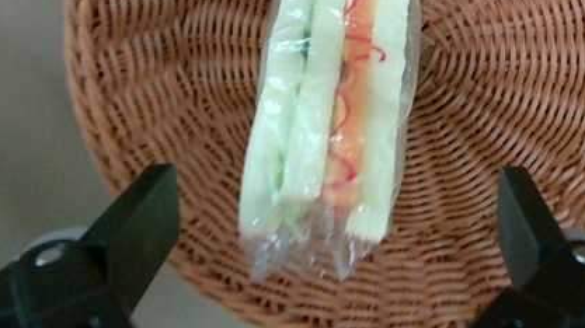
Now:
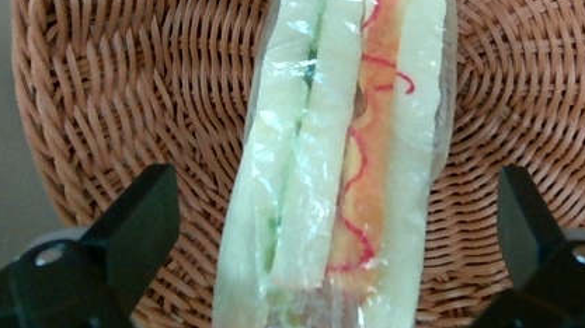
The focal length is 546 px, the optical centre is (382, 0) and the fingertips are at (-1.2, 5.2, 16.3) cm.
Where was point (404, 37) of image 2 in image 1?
[377, 19]
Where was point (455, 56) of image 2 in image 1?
[420, 36]
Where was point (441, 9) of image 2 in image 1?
out of view
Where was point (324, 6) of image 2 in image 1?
out of view
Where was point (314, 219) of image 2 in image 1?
[311, 149]
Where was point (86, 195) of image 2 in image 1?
[126, 165]
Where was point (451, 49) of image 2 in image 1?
[414, 28]
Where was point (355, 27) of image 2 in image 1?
[339, 13]
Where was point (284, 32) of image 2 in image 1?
[284, 19]
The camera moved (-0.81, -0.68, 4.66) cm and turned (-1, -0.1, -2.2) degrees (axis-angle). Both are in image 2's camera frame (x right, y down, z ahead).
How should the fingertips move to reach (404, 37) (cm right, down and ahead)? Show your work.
Match in image 1: (377, 19)
Lens distortion: small
Corrected for the turn = (377, 19) rotated by (1, 0.1, 2.2) degrees = (377, 9)
Parallax in y = 9 - 37 = -28 px
Pixels from centre = 9 - 0 = 9 px
Depth = (focal length * move down - pixels from centre * move ahead) / parallax = (546 * (-0.68) - 9 * 4.66) / (-28) = (-371.28 - 41.94) / (-28) = -413.22 / (-28) = 14.8 cm
Right of the camera = (x - centre x) * depth / focal length = (404 - 382) * 14.8 / 546 = 0.6 cm
Down from the camera = (y - centre y) * depth / focal length = (37 - 0) * 14.8 / 546 = 1.0 cm
Offset = (right, down, depth) - fingertips = (0.6, 1.0, 14.8) - (-1.2, 5.2, 16.3) = (1.8, -4.2, -1.5) cm
Is that point where the fingertips would close? no
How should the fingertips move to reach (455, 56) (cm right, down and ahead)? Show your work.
Match in image 1: (420, 36)
Lens distortion: small
Corrected for the turn = (420, 36) rotated by (1, 0.1, 2.2) degrees = (420, 28)
Parallax in x = 420 - 455 = -35 px
Pixels from centre = 420 - 382 = 38 px
Depth = (focal length * move right - pixels from centre * move ahead) / parallax = (546 * (-0.81) - 38 * 4.66) / (-35) = (-442.26 - 177.08) / (-35) = -619.34 / (-35) = 17.7 cm
Right of the camera = (x - centre x) * depth / focal length = (455 - 382) * 17.7 / 546 = 2.4 cm
Down from the camera = (y - centre y) * depth / focal length = (56 - 0) * 17.7 / 546 = 1.8 cm
Offset = (right, down, depth) - fingertips = (2.4, 1.8, 17.7) - (-1.2, 5.2, 16.3) = (3.6, -3.4, 1.4) cm
Is that point where the fingertips would close? no
